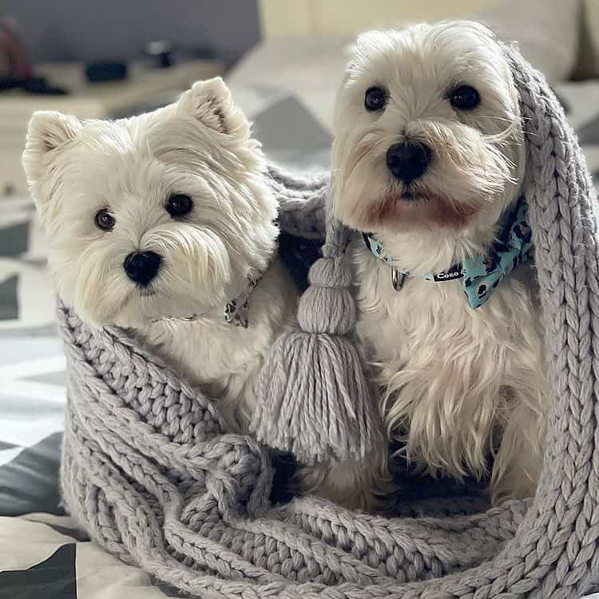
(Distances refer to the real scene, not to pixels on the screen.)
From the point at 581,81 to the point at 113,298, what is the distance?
1915mm

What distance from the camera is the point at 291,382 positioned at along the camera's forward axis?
103cm

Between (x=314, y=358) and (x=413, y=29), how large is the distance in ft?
1.35

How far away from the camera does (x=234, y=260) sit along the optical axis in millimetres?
979

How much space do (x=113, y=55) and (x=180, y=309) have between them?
285 centimetres

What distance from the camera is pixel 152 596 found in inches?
38.3

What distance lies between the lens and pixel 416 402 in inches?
42.8

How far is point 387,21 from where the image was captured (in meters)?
2.63

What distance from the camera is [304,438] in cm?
104

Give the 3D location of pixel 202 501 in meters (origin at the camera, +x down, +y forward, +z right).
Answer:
(0.25, 1.04, -0.12)

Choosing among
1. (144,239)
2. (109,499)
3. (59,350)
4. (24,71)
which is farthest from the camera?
(24,71)

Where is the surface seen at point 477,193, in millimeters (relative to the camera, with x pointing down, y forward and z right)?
(-114, 900, 191)

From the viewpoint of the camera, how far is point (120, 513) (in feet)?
3.51

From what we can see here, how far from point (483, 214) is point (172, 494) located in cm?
53

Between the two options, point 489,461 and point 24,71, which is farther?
point 24,71

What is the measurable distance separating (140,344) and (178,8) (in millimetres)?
2534

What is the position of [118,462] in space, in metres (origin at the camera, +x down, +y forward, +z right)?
(0.22, 1.10, -0.24)

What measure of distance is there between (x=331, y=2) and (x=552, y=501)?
7.49 feet

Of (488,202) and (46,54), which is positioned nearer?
(488,202)

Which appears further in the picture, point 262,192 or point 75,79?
point 75,79

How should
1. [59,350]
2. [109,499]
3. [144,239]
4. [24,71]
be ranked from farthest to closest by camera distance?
[24,71] > [59,350] > [109,499] > [144,239]

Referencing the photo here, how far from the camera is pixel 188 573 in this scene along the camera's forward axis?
3.20 ft

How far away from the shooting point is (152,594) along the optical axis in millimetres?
976
